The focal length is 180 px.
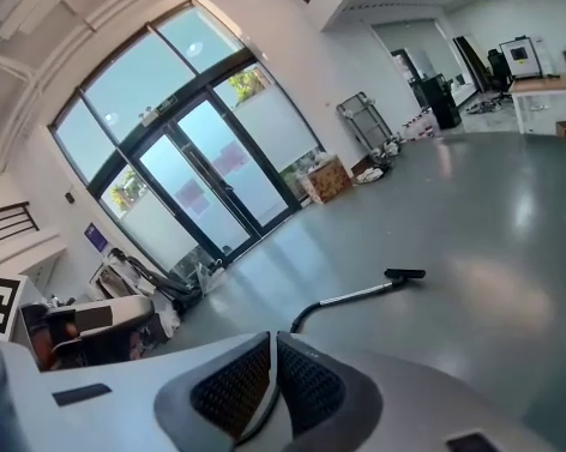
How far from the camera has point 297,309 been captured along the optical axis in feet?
4.072

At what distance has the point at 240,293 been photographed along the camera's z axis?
1.945 meters

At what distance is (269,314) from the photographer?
137.3 centimetres

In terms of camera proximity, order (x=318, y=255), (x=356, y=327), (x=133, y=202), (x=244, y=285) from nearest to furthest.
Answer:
(x=356, y=327) < (x=318, y=255) < (x=244, y=285) < (x=133, y=202)

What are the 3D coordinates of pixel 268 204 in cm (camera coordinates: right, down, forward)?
(-24.4, -35.4, 294.5)

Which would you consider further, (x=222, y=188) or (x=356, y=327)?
(x=222, y=188)

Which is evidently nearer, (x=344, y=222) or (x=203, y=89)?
(x=344, y=222)

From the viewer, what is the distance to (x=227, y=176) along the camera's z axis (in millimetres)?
2693

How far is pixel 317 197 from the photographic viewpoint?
2695 millimetres

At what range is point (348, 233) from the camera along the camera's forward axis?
1.669 m

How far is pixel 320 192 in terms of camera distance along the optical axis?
260.4cm

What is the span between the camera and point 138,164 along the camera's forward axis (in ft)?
7.481

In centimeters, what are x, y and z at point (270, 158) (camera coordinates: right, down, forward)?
(-19.3, -106.7, 280.4)

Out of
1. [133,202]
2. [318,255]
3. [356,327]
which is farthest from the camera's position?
[133,202]

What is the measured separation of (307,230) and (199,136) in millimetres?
2117

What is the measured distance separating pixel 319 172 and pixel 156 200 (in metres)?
2.513

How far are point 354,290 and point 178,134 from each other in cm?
299.6

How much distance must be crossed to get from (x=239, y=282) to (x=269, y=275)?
1.750ft

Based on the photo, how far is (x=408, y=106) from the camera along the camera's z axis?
2802 millimetres

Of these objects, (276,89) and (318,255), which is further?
(276,89)

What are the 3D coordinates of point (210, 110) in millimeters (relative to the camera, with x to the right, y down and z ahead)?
(-1066, -1764, 2414)

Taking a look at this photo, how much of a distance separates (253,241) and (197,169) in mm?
1454

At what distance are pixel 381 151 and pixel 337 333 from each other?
2710 millimetres
